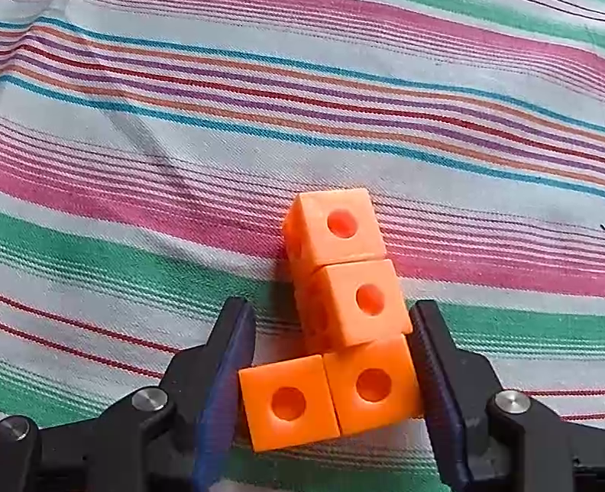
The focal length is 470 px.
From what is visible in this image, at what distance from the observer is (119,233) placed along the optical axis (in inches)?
5.16

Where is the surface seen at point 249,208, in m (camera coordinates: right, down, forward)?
(-0.016, -0.011, 0.137)

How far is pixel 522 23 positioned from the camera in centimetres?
17.3

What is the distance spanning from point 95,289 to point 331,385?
71 millimetres

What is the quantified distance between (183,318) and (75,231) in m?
0.043

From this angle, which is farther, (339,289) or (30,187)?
(30,187)

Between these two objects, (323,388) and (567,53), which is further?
(567,53)

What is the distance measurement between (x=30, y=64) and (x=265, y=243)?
4.53 inches

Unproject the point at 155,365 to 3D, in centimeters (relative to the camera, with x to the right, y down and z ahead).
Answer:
(-4.0, 3.3, 12.0)

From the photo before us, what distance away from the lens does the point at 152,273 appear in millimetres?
128

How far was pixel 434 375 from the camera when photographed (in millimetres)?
93

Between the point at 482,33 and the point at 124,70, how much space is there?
0.469 ft

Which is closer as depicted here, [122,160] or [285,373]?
[285,373]

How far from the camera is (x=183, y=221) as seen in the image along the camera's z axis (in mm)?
134

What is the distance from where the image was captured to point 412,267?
0.134 m

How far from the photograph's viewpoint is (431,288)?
132mm

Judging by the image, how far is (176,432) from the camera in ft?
0.257

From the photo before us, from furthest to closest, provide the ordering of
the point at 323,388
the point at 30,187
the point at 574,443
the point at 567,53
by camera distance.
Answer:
1. the point at 567,53
2. the point at 30,187
3. the point at 323,388
4. the point at 574,443

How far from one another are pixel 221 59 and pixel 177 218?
0.204 ft

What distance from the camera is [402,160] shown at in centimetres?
14.6

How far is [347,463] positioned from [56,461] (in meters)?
0.072

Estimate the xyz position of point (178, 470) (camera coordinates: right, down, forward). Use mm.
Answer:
(-21, 38, 70)

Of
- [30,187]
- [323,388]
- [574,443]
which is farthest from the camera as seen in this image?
[30,187]
